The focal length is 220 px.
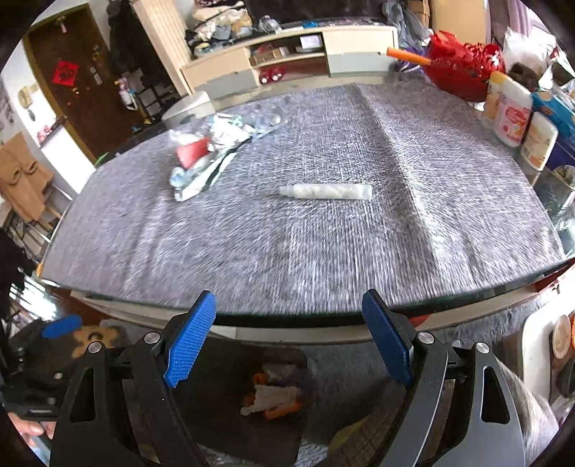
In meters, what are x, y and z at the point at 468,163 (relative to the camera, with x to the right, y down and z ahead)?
(0.212, -0.085, 0.184)

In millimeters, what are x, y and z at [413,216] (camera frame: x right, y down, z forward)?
(106, -17, 163)

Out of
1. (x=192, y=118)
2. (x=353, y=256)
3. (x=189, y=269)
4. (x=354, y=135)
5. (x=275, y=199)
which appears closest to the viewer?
(x=353, y=256)

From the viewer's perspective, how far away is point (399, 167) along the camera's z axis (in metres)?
0.20

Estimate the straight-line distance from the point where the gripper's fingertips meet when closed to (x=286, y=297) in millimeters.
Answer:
28

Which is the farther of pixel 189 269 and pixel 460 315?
pixel 460 315

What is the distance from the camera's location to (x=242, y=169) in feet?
0.84

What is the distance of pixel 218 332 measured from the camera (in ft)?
1.09

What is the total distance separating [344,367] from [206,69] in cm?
175.6

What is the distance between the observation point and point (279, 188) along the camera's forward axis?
0.22m

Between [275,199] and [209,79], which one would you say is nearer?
[275,199]

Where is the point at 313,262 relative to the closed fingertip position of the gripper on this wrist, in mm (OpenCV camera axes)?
(19, -17, 38)

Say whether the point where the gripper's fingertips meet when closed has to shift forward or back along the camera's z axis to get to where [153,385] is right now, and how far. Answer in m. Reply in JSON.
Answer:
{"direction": "back", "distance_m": 0.083}

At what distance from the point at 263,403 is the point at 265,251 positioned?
41.2 centimetres

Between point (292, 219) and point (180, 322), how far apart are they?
13.4cm

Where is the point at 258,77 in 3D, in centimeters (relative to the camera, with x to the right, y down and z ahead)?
(-19.8, -113.3, 127.6)

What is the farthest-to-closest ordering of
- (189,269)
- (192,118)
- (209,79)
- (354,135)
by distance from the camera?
(209,79) → (192,118) → (354,135) → (189,269)

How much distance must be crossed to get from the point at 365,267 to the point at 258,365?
1.423 ft

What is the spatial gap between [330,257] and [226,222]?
0.352ft

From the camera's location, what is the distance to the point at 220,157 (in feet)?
0.80

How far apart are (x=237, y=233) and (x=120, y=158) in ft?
1.73

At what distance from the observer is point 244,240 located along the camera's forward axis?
0.642 ft

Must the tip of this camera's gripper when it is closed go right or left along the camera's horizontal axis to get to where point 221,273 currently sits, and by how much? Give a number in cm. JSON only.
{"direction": "left", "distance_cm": 5.7}

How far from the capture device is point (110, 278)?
213 mm

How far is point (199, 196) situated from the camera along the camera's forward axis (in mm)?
248

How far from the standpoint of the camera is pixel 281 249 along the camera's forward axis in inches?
7.12

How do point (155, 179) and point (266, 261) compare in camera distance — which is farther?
point (155, 179)
